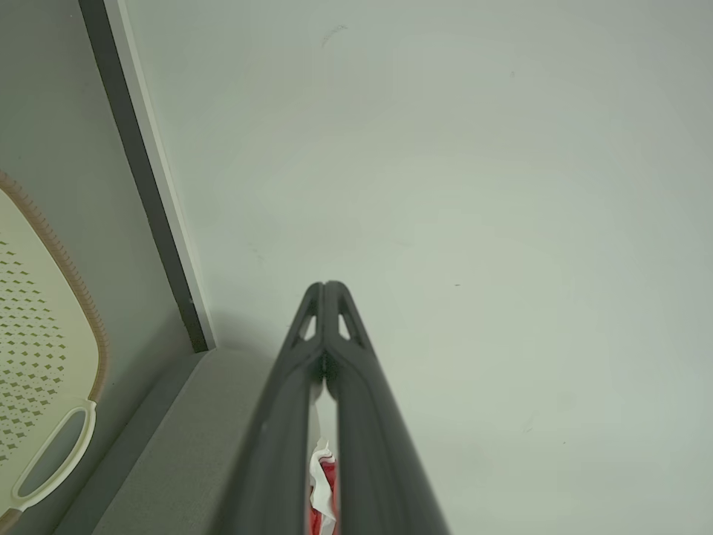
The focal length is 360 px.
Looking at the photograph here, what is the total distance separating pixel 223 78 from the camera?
0.415 metres

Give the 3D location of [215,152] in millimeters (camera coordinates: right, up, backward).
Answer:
(-185, 151, -464)

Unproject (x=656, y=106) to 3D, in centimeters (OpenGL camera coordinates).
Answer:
(29.9, 16.0, -37.9)

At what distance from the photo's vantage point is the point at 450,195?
17.25 inches

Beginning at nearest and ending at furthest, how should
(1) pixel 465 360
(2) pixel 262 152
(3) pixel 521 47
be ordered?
(3) pixel 521 47 < (2) pixel 262 152 < (1) pixel 465 360

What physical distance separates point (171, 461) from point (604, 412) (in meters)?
0.653

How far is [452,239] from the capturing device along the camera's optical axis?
467mm

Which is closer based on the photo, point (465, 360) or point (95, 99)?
point (95, 99)

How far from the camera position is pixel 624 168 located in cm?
40.4

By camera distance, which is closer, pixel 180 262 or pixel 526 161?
pixel 526 161

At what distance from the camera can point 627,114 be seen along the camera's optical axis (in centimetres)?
38.0

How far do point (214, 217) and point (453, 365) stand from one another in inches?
17.07

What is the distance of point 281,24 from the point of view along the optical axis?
0.377 m

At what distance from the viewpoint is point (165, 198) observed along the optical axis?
0.488 m

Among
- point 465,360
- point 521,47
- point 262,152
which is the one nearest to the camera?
point 521,47

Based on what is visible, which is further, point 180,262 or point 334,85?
point 180,262

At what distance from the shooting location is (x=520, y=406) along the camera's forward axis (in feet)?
1.936

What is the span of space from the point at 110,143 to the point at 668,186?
63.7 centimetres

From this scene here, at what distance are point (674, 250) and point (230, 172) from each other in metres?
0.558

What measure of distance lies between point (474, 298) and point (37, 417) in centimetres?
51.5

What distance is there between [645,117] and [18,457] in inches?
26.65

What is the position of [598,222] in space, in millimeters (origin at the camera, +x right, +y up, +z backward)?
(275, 51, -433)

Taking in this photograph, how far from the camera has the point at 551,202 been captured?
423 millimetres
